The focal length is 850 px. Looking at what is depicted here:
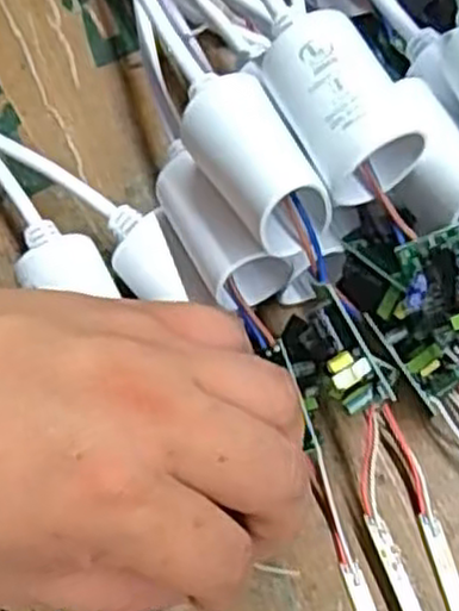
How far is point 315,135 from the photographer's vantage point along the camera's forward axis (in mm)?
225

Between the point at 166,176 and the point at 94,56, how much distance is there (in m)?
0.09

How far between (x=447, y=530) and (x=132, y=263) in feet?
0.43

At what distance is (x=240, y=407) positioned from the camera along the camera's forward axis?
8.67 inches

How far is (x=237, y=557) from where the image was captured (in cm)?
21.4

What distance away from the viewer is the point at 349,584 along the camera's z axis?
257 millimetres

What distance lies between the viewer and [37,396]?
0.654 feet

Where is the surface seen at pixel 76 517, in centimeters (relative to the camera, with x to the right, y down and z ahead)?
(-3.5, 4.9, 19.1)

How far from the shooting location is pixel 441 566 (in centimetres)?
25.8

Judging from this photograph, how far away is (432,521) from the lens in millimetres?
261

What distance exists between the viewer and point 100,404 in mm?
200

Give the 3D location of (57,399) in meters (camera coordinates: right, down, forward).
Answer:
(-0.040, 0.023, 0.199)

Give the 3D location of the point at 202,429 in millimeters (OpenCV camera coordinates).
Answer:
(-7, 31, 208)

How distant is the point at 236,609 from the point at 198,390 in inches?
3.39

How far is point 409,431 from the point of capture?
10.78 inches
